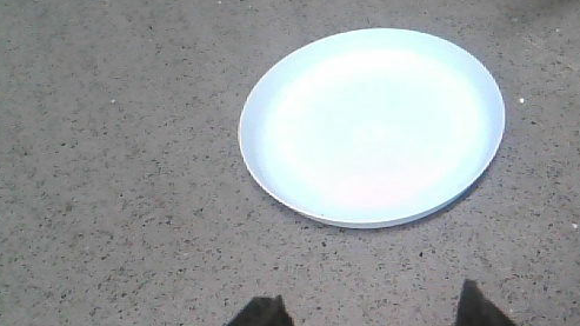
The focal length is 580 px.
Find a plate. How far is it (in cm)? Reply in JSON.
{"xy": [373, 126], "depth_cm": 41.2}
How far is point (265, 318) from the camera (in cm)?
10.7
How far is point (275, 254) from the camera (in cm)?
36.1
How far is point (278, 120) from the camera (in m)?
0.42
